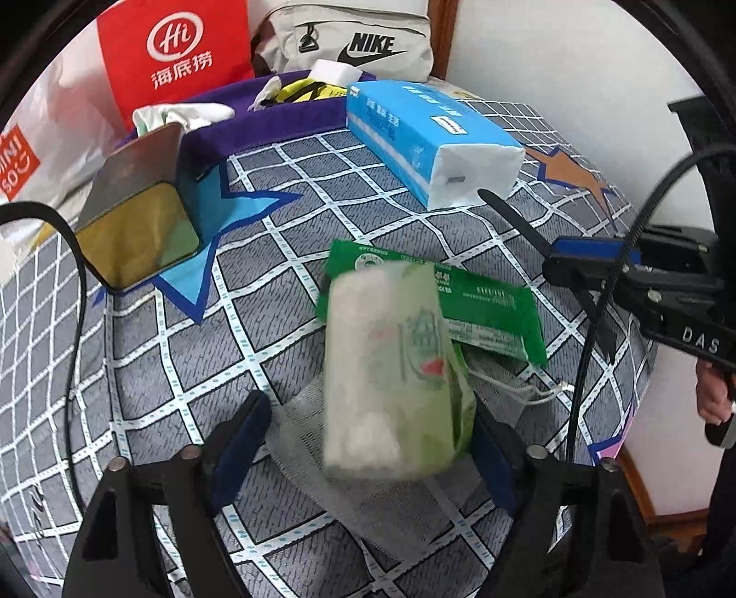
I want to know how far the flat green packet at (487, 313) is from the spot at pixel (484, 434). Roughly is fine. 8 cm
Which object lies further away from the lens, the spot at pixel (480, 528) or the spot at pixel (219, 178)? the spot at pixel (219, 178)
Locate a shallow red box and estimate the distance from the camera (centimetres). not in view
Where in the image do you see the pale green tissue pack, and how far from the camera (in centimetres)? (390, 367), 9 cm
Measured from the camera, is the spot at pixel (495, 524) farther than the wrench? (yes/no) no wrench visible
